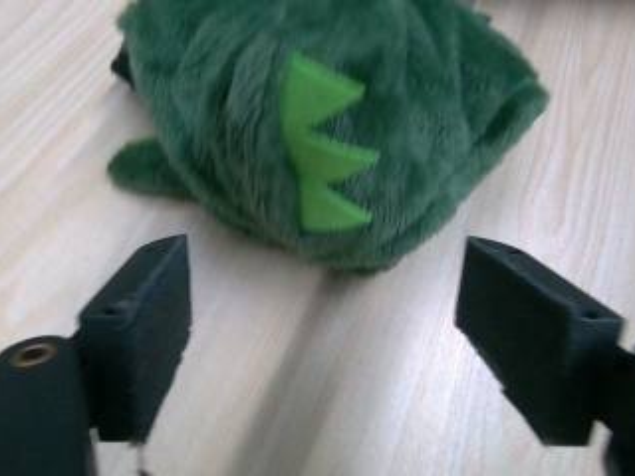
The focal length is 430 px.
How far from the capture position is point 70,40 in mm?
216

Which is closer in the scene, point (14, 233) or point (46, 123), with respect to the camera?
point (14, 233)

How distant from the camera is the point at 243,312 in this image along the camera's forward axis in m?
0.162

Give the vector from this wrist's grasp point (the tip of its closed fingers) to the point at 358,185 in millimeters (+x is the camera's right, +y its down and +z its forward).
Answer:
(10, -23, 17)

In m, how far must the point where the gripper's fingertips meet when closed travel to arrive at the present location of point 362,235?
0.027

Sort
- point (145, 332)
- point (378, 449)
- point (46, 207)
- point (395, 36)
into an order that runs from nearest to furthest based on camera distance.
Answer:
point (145, 332)
point (395, 36)
point (378, 449)
point (46, 207)

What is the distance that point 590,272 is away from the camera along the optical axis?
18.7 cm

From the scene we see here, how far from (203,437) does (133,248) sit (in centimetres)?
7.6

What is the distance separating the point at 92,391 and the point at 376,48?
0.112m

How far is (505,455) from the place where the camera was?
0.151 m

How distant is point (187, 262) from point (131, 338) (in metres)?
0.033

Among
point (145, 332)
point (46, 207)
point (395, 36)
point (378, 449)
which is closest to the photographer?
point (145, 332)

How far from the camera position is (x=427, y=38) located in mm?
136

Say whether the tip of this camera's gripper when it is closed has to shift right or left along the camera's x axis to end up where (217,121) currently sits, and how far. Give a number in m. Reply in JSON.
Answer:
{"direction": "left", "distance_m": 0.033}

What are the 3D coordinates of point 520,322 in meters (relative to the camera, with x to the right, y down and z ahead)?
(0.038, 0.016, 0.083)

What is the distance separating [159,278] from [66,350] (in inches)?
0.78

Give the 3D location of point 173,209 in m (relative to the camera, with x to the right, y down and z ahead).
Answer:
(-0.061, -0.012, 0.178)

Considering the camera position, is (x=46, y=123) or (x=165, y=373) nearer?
(x=165, y=373)

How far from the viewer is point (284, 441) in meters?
0.144

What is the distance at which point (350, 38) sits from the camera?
0.125 metres

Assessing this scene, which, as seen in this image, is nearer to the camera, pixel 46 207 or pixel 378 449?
pixel 378 449

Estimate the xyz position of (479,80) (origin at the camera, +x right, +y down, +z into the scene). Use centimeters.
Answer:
(5.5, -5.4, 15.1)

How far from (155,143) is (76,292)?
2.73 inches

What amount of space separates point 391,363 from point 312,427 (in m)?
0.037

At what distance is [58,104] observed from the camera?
19.6 cm

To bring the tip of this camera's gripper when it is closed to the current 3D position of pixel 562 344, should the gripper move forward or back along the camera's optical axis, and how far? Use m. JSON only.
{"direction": "back", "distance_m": 0.042}

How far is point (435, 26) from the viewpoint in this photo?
14.1 cm
